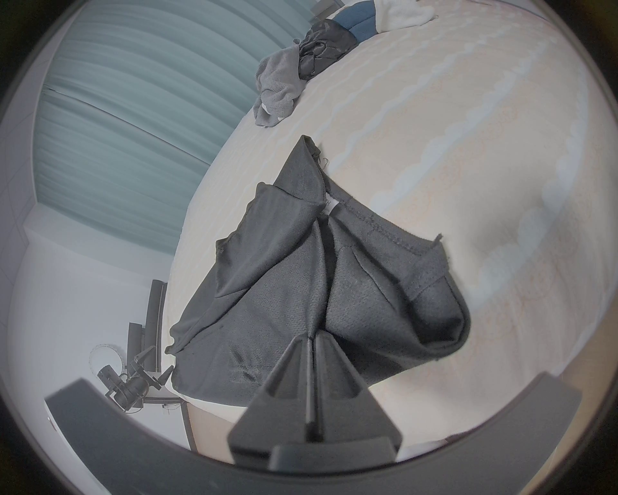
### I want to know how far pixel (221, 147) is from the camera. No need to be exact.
Somewhere near 1.30 meters.

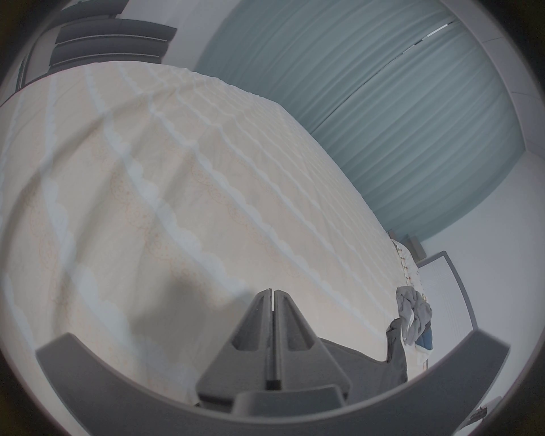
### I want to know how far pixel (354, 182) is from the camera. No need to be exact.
Somewhere near 1.29 meters.

